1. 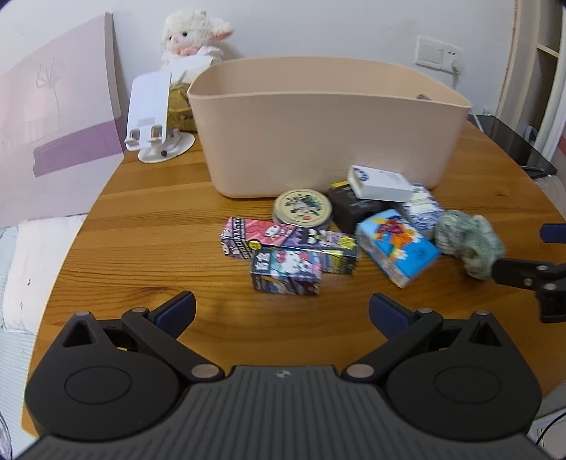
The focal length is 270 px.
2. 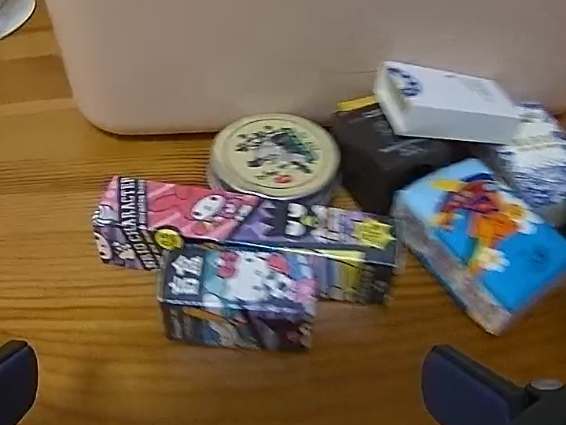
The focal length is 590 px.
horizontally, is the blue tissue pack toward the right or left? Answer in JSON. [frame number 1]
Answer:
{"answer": "right"}
